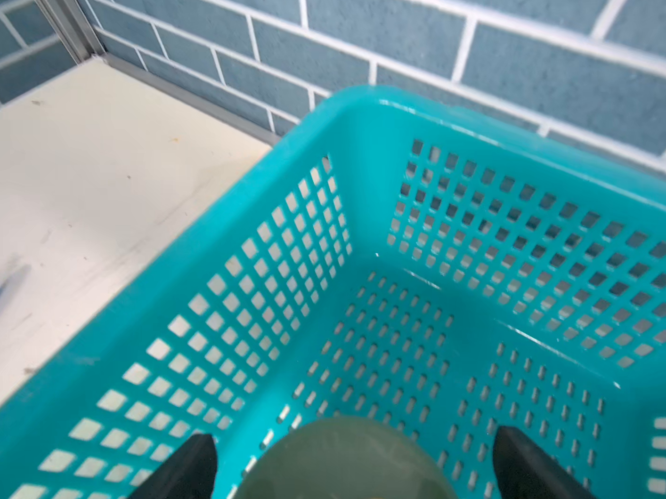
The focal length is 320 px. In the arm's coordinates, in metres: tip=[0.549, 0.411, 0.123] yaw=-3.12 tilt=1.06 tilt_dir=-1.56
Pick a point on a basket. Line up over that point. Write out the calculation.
Basket: pixel (378, 110)
Going straight down, the gripper lands at: (342, 463)
Gap right in the picture ~ 0.019 m
Gap up in the picture ~ 0.155 m
Picture right, in the arm's axes = (cos(yaw), sin(yaw)) = (cos(-3.12), sin(-3.12)) = (-1.000, -0.022)
Picture up, in the arm's axes = (-sin(yaw), cos(yaw)) = (0.022, -1.000)
Move = gap right * picture right + gap up * picture up = 0.019 * (-1.000, -0.022) + 0.155 * (0.022, -1.000) = (-0.016, -0.155) m
New position = tip + move = (0.549, 0.411) + (-0.016, -0.155) = (0.533, 0.256) m
Distance to move = sqrt((-0.016)**2 + (-0.155)**2) = 0.156 m
Lined up already (within 0.02 m)? 0.156 >= 0.02, so no
